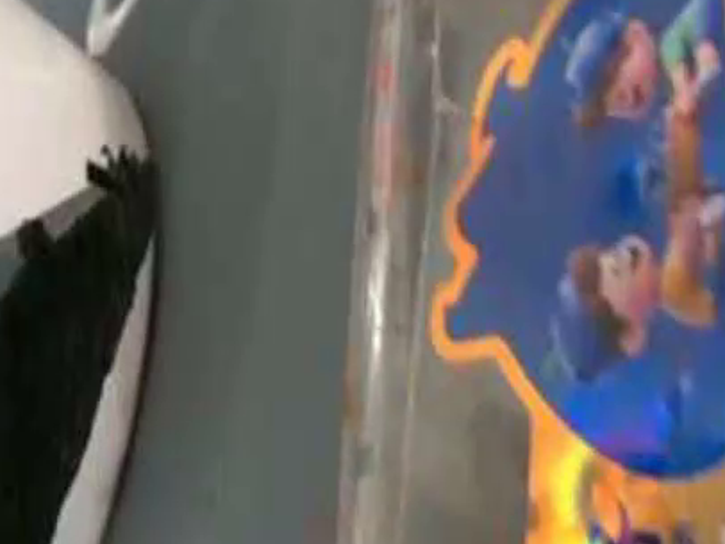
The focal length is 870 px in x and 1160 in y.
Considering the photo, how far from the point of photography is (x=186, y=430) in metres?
0.27

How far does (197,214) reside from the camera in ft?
0.95

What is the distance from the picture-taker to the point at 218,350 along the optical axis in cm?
26.6

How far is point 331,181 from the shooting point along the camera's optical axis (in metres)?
0.24

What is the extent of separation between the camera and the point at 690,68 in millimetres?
121

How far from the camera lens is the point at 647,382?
0.389ft

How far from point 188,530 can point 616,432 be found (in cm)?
16.9

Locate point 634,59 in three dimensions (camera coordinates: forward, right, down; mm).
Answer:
(130, 42, -25)

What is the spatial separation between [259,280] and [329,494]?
0.06 meters

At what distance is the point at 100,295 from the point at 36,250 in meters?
0.01

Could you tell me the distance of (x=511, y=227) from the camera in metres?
0.14

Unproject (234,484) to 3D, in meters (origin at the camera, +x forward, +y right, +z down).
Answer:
(0.248, -0.035, 0.043)

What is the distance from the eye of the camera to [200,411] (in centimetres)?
26.7

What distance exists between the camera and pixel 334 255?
0.23 metres

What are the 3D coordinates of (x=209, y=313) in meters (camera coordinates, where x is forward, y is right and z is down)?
(0.273, -0.046, 0.009)

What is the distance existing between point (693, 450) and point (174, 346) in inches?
7.93

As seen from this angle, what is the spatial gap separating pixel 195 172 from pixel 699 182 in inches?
8.10
